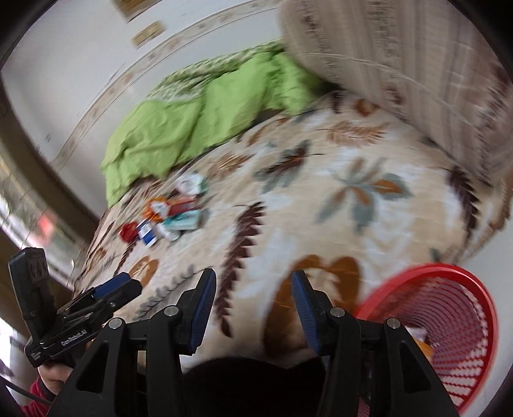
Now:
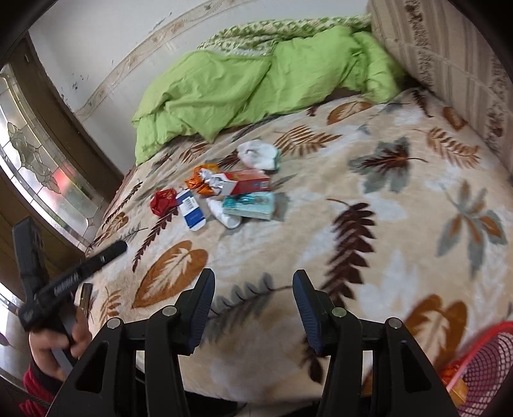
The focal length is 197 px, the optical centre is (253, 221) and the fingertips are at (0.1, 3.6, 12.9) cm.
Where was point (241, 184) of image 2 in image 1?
[173, 207]
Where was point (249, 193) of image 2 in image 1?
[182, 213]
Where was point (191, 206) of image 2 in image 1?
[146, 230]
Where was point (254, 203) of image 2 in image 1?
[183, 219]
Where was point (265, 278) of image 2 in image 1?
[190, 267]
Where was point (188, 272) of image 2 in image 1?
[147, 276]
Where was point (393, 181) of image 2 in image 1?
[287, 178]
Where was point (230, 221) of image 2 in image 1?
[172, 235]
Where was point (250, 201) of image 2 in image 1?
[181, 218]
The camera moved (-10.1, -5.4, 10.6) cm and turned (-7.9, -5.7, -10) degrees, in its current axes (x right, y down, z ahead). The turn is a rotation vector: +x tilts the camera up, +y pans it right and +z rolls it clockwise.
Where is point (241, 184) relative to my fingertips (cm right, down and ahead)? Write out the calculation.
Match in image 1: (173, 207)
Lens distortion: too large to triangulate
Depth ≈ 30.0 cm
Right of the camera = (x − centre x) × depth / focal length = (241 − 253) × 30.0 / 197 = -1.8 cm
Down from the camera = (y − centre y) × depth / focal length = (184 − 221) × 30.0 / 197 = -5.6 cm
Offset = (right, down, depth) − fingertips = (-1.8, -5.6, 30.0) − (0.1, 3.6, 12.9) = (-1.9, -9.2, 17.1) cm
If I closed now, would that point be between the fingertips? no
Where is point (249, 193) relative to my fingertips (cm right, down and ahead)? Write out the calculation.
Match in image 1: (182, 213)
Lens distortion: too large to triangulate
Depth ≈ 31.9 cm
Right of the camera ≈ -0.5 cm
Down from the camera ≈ -4.5 cm
Offset = (right, down, depth) − fingertips = (-0.5, -4.5, 31.9) − (0.1, 3.6, 12.9) = (-0.6, -8.1, 19.0) cm
If I closed now, would that point be between the fingertips? no
